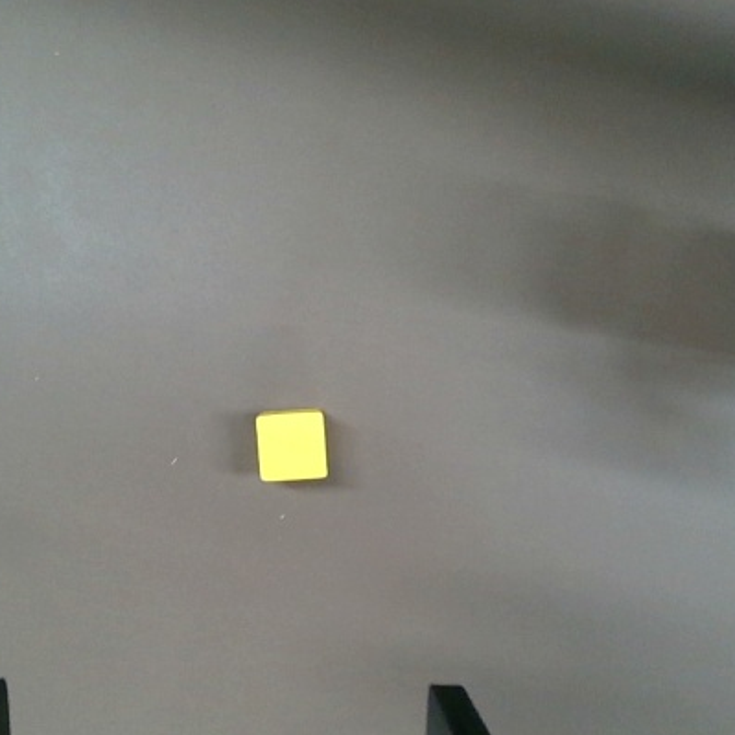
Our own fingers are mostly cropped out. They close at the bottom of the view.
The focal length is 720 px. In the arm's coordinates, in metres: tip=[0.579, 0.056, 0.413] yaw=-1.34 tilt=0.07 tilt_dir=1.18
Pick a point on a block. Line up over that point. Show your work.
Block: pixel (290, 446)
Where the gripper would land: (283, 478)
Error right in the picture ~ 0.007 m
Error up in the picture ~ 0.029 m
Picture right, in the arm's axes = (cos(yaw), sin(yaw)) = (cos(-1.34), sin(-1.34)) = (0.229, -0.973)
Picture up, in the arm's axes = (-sin(yaw), cos(yaw)) = (0.973, 0.229)
Move = error right * picture right + error up * picture up = 0.007 * (0.229, -0.973) + 0.029 * (0.973, 0.229) = (0.030, 0.000) m
Goal = tip + move = (0.579, 0.056) + (0.030, 0.000) = (0.609, 0.056) m
Length of the move = sqrt(0.030**2 + 0.000**2) = 0.030 m
Already lined up (within 0.02 m)? 0.030 >= 0.02, so no
